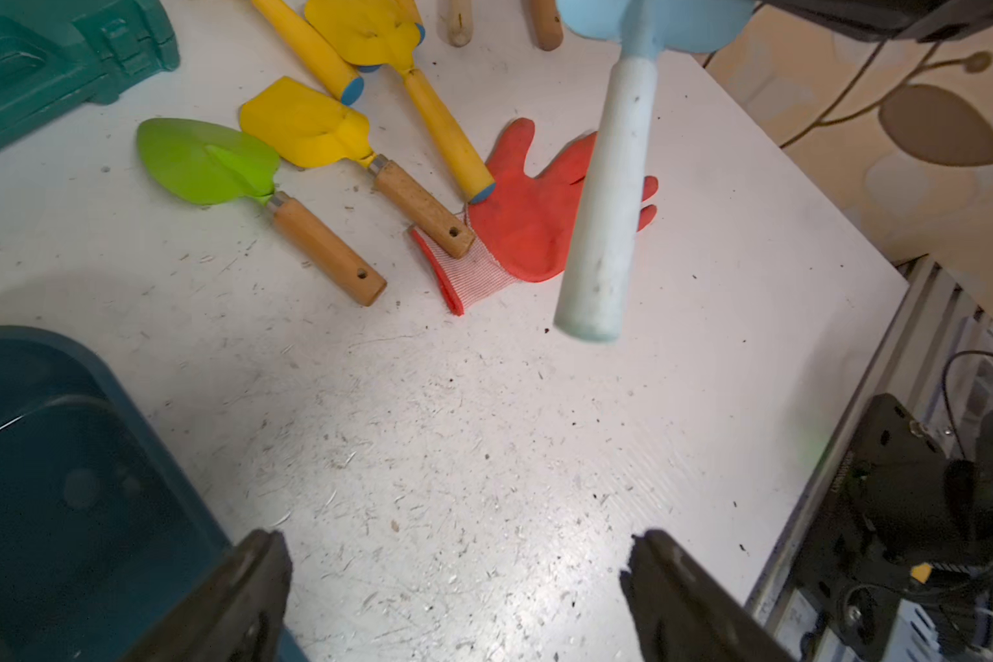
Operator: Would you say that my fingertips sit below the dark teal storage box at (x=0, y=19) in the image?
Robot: yes
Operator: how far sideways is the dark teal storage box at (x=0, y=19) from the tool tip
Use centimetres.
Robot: left by 26.1 cm
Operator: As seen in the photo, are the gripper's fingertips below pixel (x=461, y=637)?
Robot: no
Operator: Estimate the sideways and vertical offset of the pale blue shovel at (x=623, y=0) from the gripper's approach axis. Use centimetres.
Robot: right by 6.8 cm; up by 11.2 cm
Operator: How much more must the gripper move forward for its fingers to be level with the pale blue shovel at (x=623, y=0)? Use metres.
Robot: 0.150 m
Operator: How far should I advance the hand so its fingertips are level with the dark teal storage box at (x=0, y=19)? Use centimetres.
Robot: 22.7 cm
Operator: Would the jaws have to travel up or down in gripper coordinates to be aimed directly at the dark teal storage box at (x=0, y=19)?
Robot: up
